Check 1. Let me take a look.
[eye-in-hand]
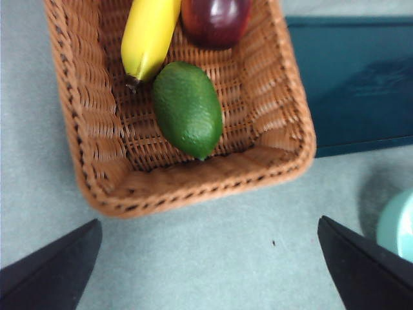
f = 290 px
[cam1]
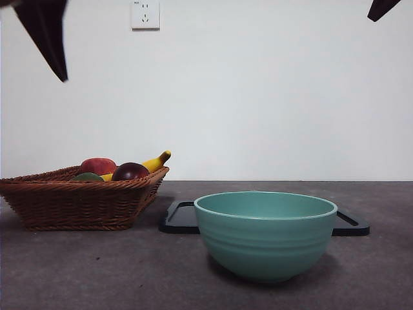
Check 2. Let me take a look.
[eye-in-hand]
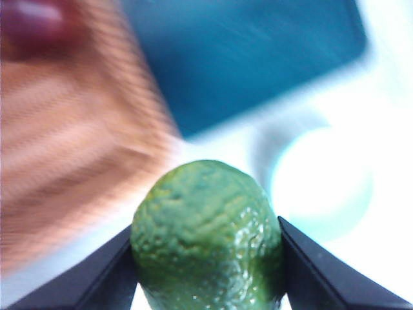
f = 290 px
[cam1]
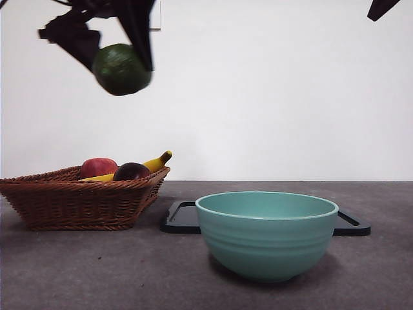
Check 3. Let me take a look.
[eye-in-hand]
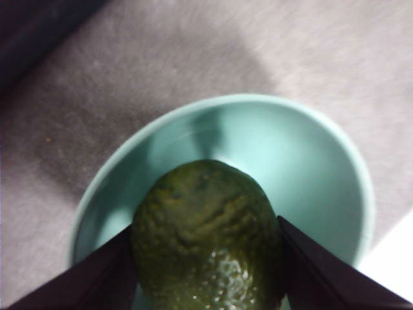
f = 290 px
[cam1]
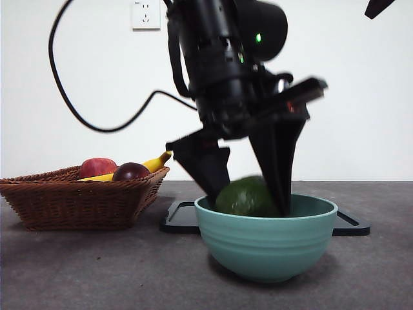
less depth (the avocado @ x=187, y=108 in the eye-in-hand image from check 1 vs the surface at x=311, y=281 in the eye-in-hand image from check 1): avocado @ x=187, y=108 in the eye-in-hand image from check 1
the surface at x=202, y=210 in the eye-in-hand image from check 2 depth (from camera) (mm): 83
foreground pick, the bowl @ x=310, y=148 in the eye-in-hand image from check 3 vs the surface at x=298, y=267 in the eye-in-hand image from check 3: surface at x=298, y=267 in the eye-in-hand image from check 3
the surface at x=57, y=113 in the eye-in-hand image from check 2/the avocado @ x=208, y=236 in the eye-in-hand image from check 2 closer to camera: avocado @ x=208, y=236 in the eye-in-hand image from check 2
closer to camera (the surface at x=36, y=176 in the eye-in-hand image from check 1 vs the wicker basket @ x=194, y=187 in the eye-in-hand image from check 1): wicker basket @ x=194, y=187 in the eye-in-hand image from check 1
